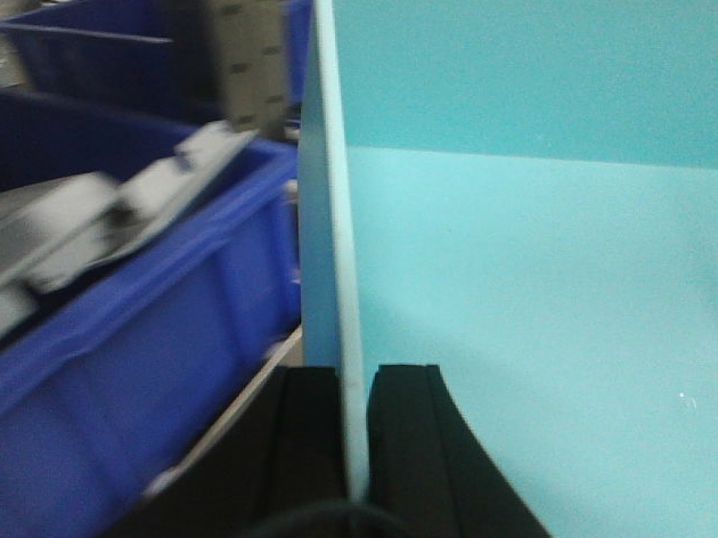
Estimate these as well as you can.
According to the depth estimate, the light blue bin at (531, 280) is 0.226 metres from the camera.
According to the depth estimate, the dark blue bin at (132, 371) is 0.375 metres from the camera.
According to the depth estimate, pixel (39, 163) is 0.720 metres from the camera.
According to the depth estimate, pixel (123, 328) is 0.350 metres from the camera.
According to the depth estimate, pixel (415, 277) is 0.221 metres from the camera.
